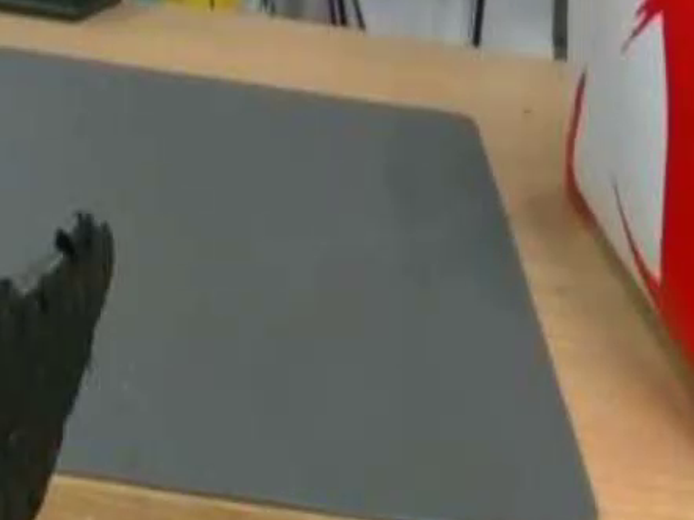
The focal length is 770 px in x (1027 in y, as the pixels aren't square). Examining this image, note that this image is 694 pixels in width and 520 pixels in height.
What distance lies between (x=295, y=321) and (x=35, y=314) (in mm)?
225

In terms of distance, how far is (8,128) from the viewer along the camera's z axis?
470 mm

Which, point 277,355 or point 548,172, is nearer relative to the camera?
point 277,355

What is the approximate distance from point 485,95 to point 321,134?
199mm

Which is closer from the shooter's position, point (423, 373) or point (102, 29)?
point (423, 373)

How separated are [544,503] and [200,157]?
0.926 feet

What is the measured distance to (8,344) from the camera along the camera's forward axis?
94mm

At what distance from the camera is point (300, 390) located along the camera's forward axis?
0.287m

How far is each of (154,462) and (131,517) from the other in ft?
0.048

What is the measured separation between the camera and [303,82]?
24.19 inches

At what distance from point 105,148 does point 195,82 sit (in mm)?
136

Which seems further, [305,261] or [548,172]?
[548,172]

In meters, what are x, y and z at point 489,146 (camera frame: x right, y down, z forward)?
(0.101, -0.060, 0.538)

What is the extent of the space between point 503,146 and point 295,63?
0.205 m

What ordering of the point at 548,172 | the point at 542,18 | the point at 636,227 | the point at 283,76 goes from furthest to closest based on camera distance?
the point at 542,18
the point at 283,76
the point at 548,172
the point at 636,227

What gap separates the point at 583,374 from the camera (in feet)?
1.028

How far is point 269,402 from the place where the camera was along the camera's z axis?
0.280 meters

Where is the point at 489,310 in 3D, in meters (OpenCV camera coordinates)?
(0.065, 0.018, 0.349)

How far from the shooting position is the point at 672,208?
28.5 cm

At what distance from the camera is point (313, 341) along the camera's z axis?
12.40 inches

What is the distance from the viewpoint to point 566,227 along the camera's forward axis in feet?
1.434

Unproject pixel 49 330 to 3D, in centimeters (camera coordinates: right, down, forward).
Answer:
(-4.1, 0.7, 10.5)

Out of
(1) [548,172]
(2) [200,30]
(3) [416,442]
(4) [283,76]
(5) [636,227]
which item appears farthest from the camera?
(2) [200,30]
